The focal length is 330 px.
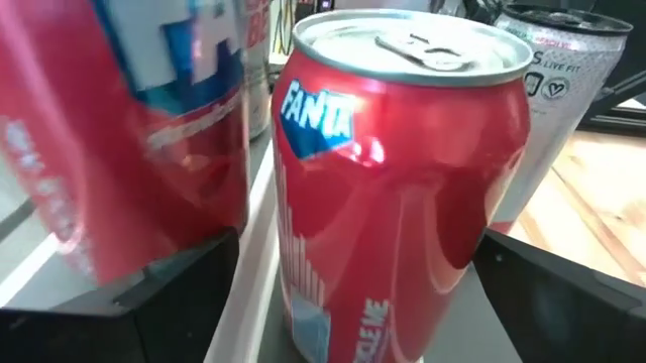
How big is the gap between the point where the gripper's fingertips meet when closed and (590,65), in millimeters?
131

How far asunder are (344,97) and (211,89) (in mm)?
35

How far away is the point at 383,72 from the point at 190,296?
0.07 meters

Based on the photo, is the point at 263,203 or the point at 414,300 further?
the point at 263,203

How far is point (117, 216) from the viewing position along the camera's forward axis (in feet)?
0.28

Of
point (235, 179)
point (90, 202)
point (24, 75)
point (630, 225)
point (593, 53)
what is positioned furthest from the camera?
point (630, 225)

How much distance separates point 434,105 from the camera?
0.212 feet

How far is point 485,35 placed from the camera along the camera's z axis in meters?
0.09

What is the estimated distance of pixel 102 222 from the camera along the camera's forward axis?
0.286ft

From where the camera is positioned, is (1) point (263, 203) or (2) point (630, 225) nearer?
(1) point (263, 203)

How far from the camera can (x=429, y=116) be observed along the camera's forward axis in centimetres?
6.5

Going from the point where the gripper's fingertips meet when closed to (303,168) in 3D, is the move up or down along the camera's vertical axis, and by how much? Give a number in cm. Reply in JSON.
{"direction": "up", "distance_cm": 2.3}

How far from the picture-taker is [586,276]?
7.1 centimetres

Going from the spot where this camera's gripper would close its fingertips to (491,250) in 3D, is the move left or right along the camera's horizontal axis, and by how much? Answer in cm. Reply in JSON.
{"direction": "right", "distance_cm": 3.8}

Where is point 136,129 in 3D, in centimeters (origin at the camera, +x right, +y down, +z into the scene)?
(-4.3, -1.3, 7.4)

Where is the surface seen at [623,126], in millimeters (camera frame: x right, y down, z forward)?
(469, -92, 510)

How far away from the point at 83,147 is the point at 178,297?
0.04 meters

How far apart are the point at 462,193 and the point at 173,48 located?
0.07 meters

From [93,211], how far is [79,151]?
0.75 inches

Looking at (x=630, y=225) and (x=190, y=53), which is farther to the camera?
(x=630, y=225)

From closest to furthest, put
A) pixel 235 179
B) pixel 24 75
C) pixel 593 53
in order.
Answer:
1. pixel 24 75
2. pixel 235 179
3. pixel 593 53

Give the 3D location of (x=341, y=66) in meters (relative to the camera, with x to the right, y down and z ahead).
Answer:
(0.003, -0.024, 0.067)

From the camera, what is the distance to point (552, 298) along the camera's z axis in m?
0.07

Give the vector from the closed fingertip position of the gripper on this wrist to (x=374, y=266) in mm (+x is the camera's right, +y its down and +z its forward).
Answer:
(2, 2, -26)

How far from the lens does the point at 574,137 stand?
497 millimetres

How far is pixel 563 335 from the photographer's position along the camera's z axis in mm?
71

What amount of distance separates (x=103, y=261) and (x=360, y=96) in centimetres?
8.9
